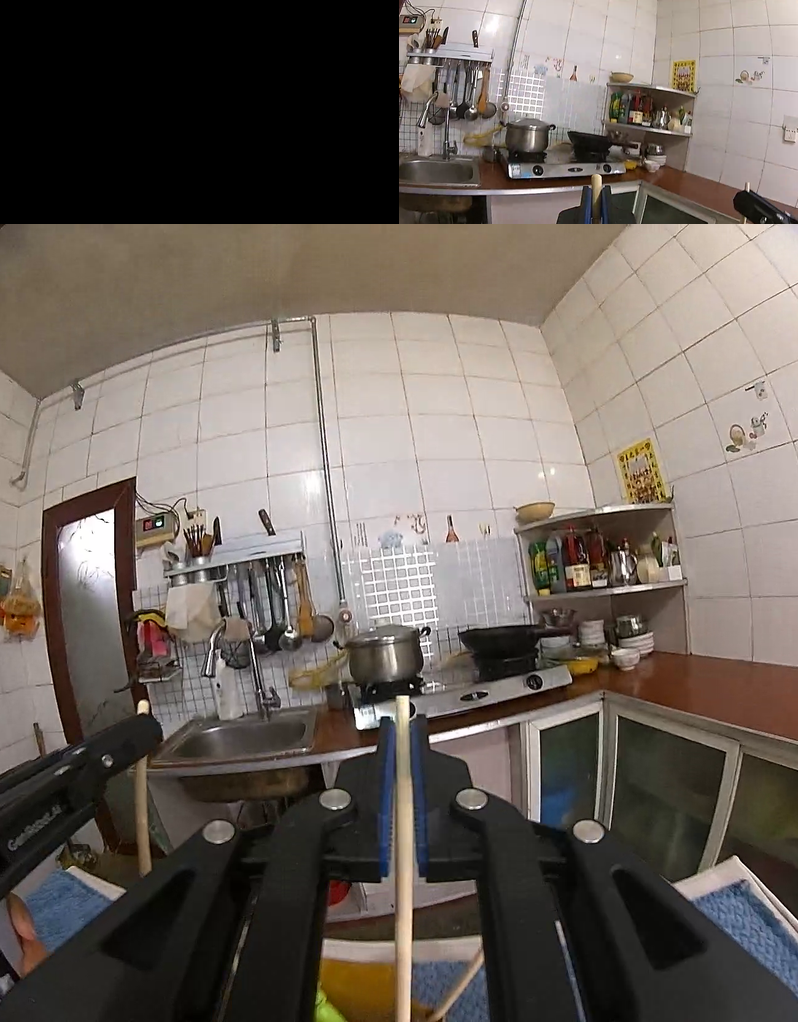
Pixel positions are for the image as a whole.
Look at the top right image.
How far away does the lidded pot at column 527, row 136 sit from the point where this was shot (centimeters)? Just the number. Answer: 106.6
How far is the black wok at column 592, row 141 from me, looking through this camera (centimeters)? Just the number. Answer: 128.2
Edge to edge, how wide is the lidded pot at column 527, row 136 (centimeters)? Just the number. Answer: 23.8
